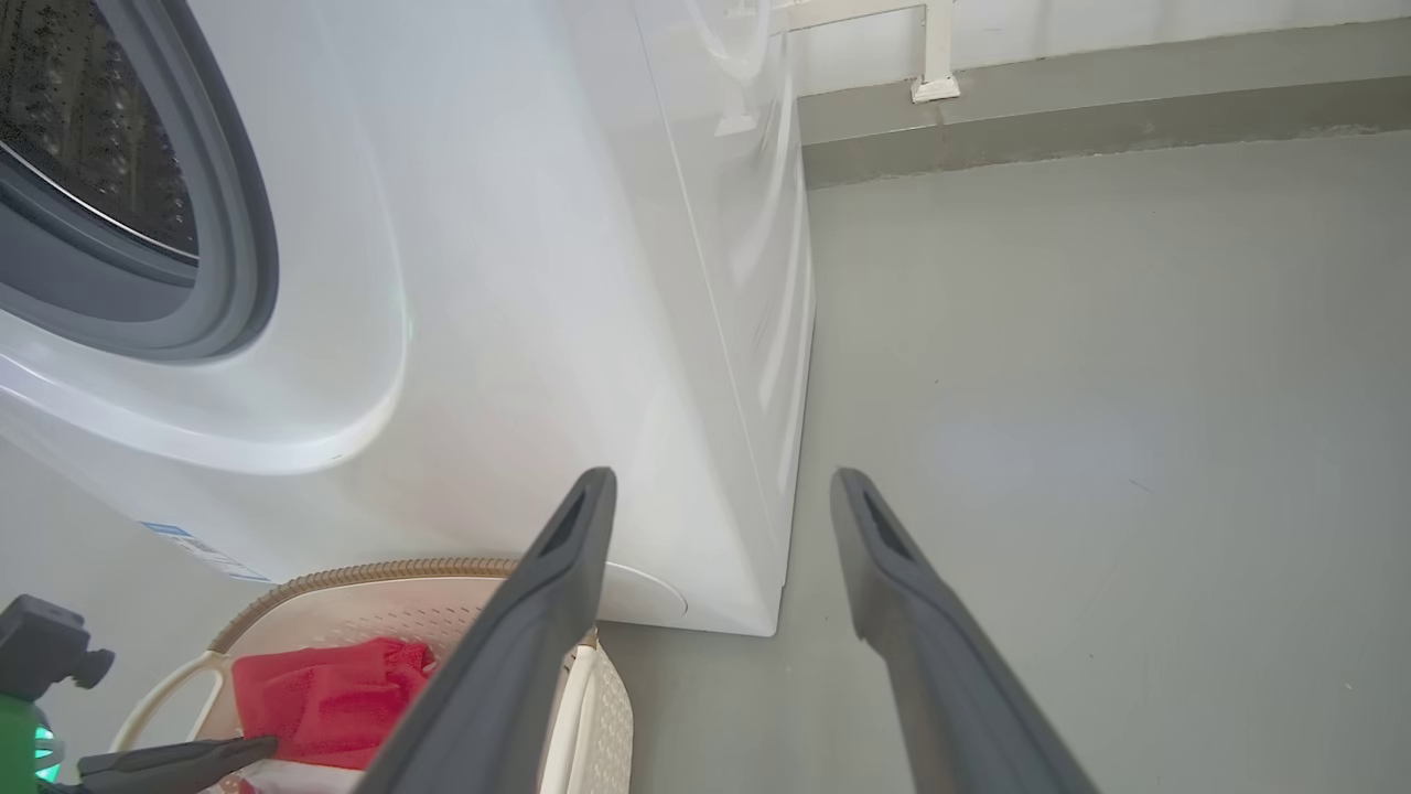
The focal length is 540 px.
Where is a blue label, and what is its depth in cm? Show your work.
Location: (181, 537)
Edge pixels: (154, 522), (256, 581)
Span in pixels = sqrt((256 - 154)^2 + (581 - 522)^2) = 118 px
Physical span ≈ 10.1 cm
Distance = focal length * physical span / span in pixels = 540 * 10.1 / 118 = 46.2 cm
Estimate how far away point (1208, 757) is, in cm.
27.6
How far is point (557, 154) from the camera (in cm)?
13.9
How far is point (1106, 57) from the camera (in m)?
0.772
